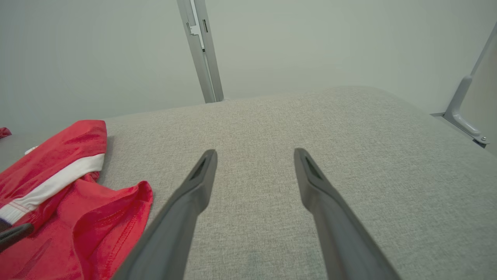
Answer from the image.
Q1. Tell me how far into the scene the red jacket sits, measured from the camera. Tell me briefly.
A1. 16.4 cm from the camera.

